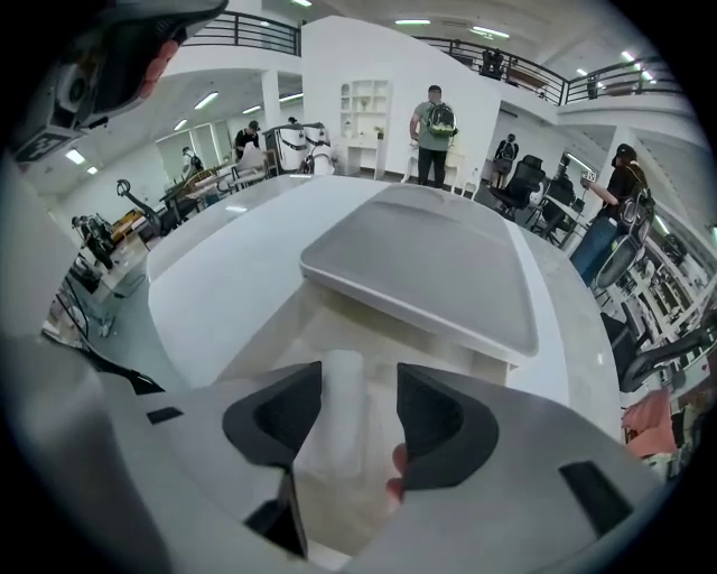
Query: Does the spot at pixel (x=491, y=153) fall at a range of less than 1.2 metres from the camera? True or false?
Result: false
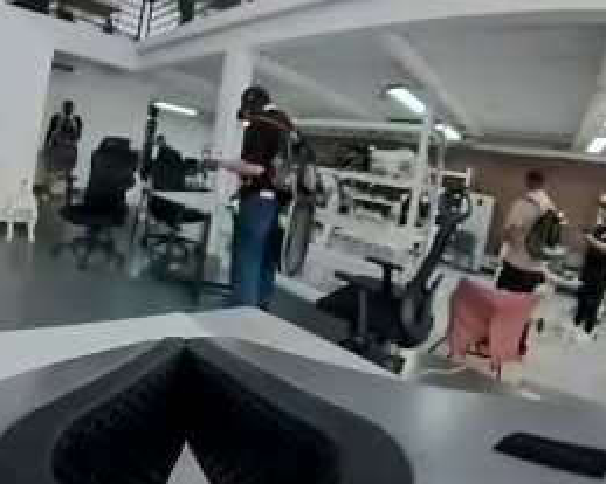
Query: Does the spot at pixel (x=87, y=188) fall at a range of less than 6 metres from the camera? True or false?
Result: true
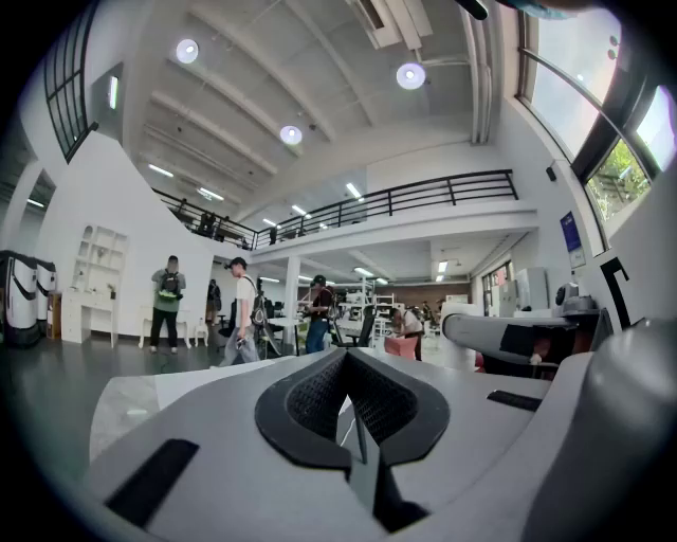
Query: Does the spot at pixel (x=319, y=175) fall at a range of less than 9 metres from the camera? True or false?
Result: true
